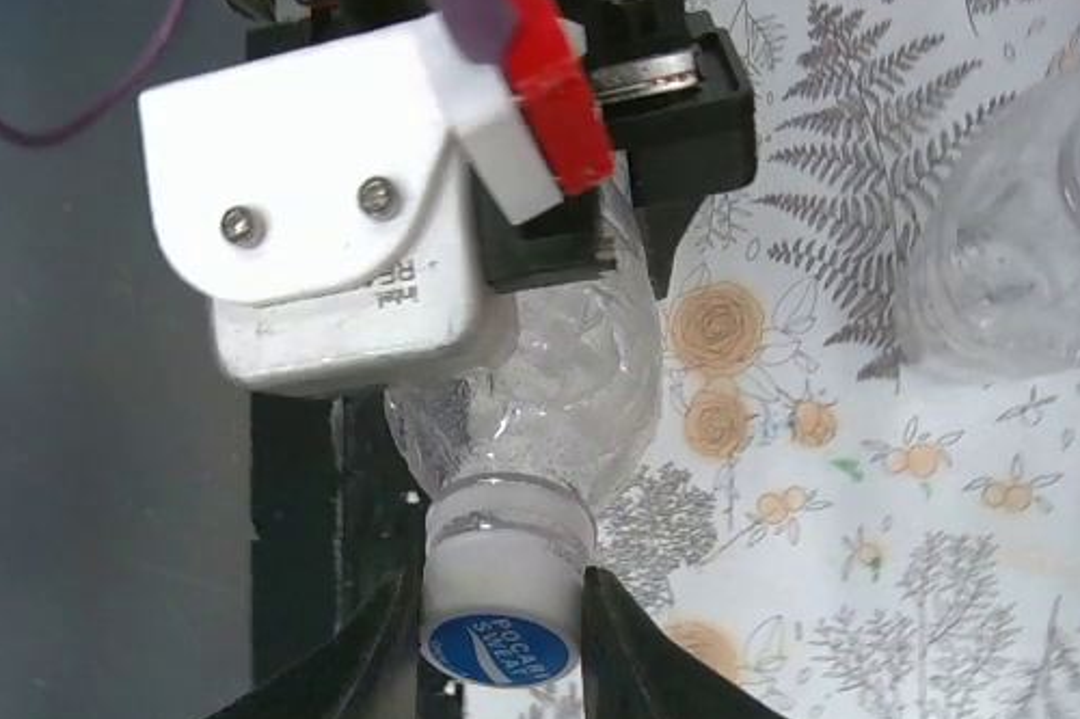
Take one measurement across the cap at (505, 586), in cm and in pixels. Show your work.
True size ≈ 3.6 cm
Edge pixels: (498, 685), (514, 480)
Apparent size = sqrt((514 - 498)^2 + (685 - 480)^2) = 206 px
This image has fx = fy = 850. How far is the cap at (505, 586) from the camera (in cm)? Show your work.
Depth = focal length * true size / apparent size = 850 * 3.6 / 206 = 14.9 cm
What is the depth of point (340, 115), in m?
0.11
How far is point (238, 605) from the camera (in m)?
0.46
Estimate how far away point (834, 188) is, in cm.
34.4
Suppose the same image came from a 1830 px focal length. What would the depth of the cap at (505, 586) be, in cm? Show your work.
Depth = focal length * true size / apparent size = 1830 * 3.6 / 206 = 32.0 cm
